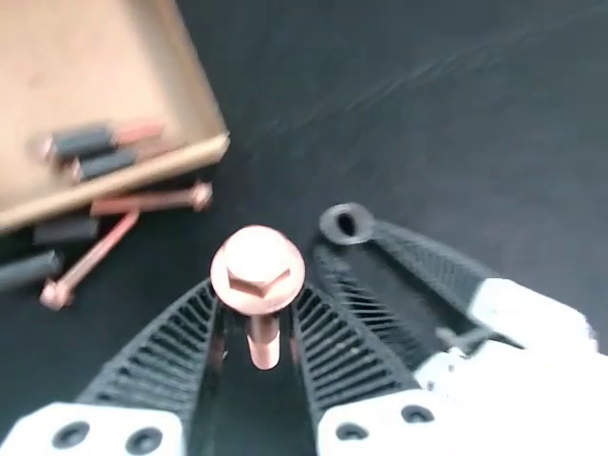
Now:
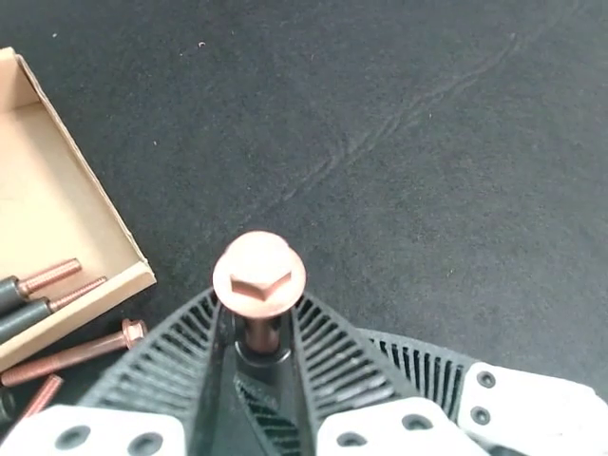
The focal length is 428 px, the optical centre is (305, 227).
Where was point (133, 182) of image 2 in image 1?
[218, 59]
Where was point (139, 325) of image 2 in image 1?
[207, 189]
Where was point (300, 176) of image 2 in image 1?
[364, 90]
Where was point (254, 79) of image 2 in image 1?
out of view
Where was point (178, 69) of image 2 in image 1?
out of view
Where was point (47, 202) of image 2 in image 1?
[143, 59]
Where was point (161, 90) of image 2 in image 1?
out of view
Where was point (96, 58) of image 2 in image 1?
out of view
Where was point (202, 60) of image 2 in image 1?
out of view
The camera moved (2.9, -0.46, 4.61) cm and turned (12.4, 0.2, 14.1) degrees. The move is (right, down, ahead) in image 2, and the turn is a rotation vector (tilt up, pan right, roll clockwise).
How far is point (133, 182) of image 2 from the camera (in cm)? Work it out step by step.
In image 1: (218, 59)
Lens distortion: small
Corrected for the turn = (218, 59) rotated by (-12.4, -0.2, -14.1) degrees = (196, 183)
Shift in x = 196 − 133 = 63 px
Pixels from centre = 196 − 305 = -109 px
Depth = (focal length × move right − pixels from centre × move ahead) / shift = (428 × 2.9 − (-109) × 4.61) / 63 = (1241.2 − (-502.49)) / 63 = 1743.69 / 63 = 27.7 cm
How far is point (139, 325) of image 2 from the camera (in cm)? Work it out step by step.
In image 1: (207, 189)
Lens distortion: small
Corrected for the turn = (207, 189) rotated by (-12.4, -0.2, -14.1) degrees = (210, 307)
Shift in x = 210 − 139 = 71 px
Pixels from centre = 210 − 305 = -95 px
Depth = (focal length × move right − pixels from centre × move ahead) / shift = (428 × 2.9 − (-95) × 4.61) / 71 = (1241.2 − (-437.95)) / 71 = 1679.15 / 71 = 23.7 cm
